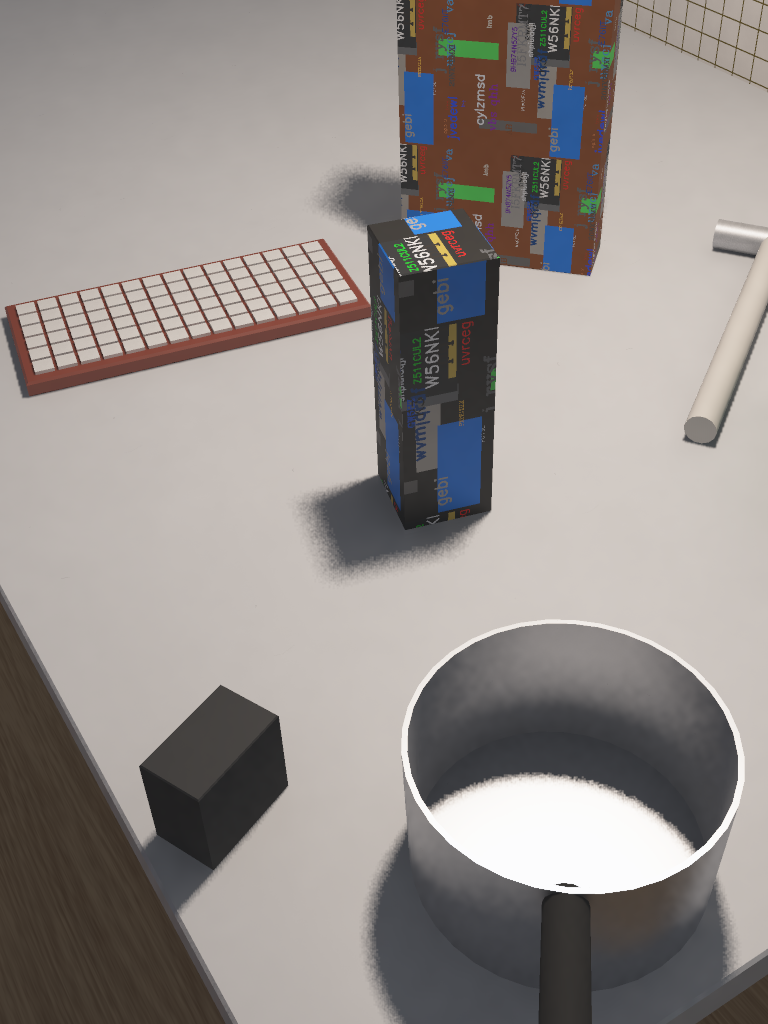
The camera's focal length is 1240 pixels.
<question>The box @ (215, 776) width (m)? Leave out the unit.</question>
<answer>0.096</answer>
